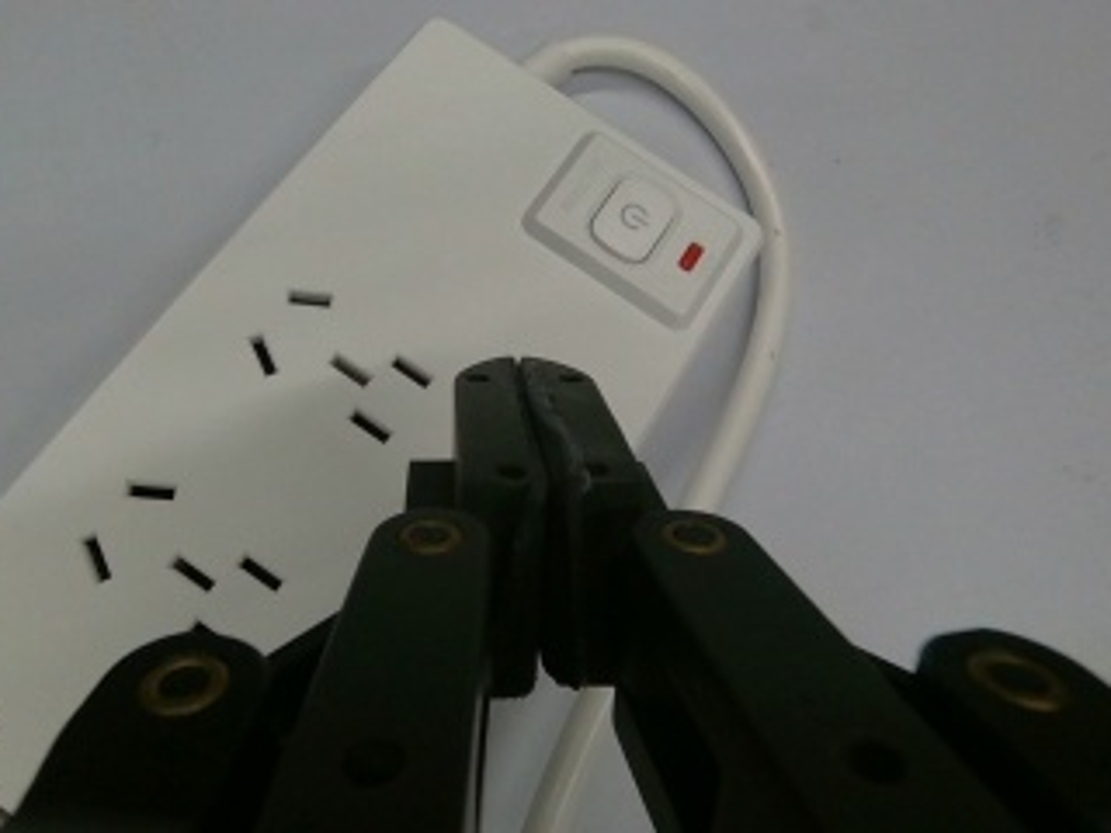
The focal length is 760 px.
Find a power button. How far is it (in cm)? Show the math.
Pixel: (637, 216)
Edges: (609, 201), (659, 237)
Apparent size = sqrt((659 - 609)^2 + (237 - 201)^2) = 62 px
Real size ≈ 1.2 cm
Depth = focal length * real size / apparent size = 760 * 1.2 / 62 = 14.7 cm
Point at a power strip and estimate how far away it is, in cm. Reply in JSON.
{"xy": [477, 234], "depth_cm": 14.7}
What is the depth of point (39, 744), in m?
0.115
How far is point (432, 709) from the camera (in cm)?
5.4
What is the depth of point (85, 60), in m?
0.175
